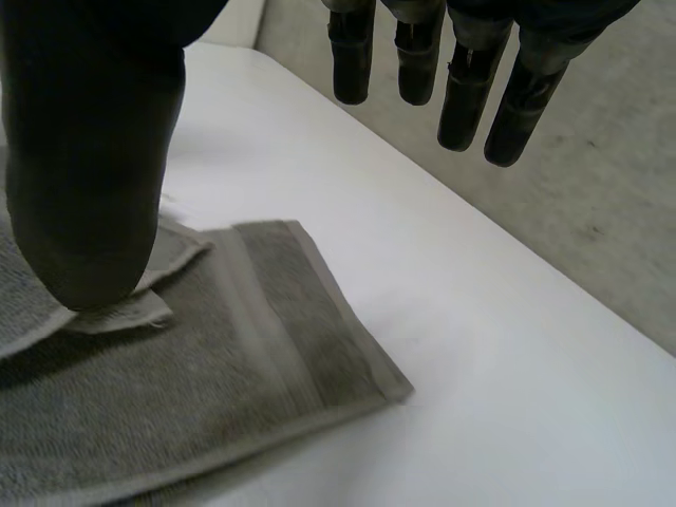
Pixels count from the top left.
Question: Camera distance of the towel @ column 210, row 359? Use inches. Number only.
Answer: 10.3

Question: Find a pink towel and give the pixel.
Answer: Can't see any pink towel

